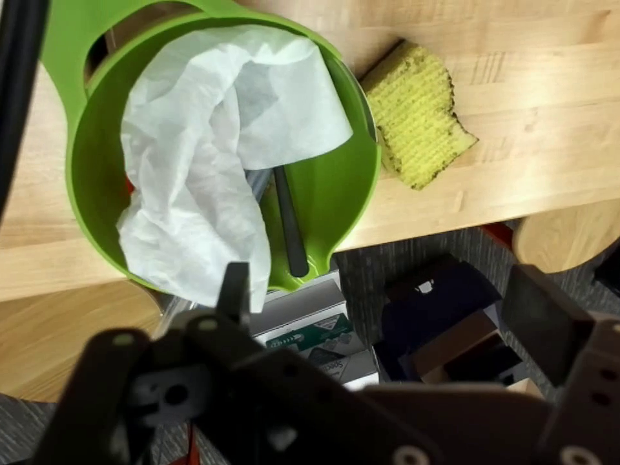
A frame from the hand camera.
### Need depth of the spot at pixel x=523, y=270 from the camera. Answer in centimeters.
approx. 15.3 cm

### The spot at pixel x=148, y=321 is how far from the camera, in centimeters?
approx. 84.2 cm

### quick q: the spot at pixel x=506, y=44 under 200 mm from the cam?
no

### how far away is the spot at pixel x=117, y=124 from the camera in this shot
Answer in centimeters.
approx. 29.4 cm

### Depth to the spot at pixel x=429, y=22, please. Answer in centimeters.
approx. 35.7 cm

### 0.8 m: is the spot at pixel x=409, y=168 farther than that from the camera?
no

